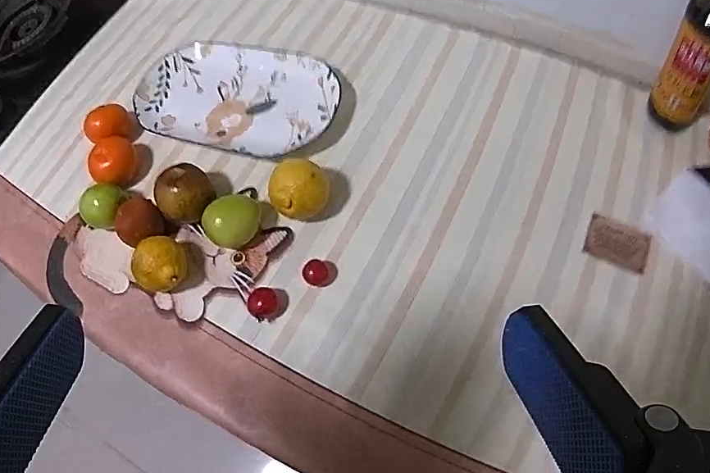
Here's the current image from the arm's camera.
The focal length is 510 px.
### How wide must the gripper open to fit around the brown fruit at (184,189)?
2.4 inches.

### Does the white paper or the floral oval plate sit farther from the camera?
The floral oval plate.

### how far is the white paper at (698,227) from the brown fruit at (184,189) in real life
22.2 inches.

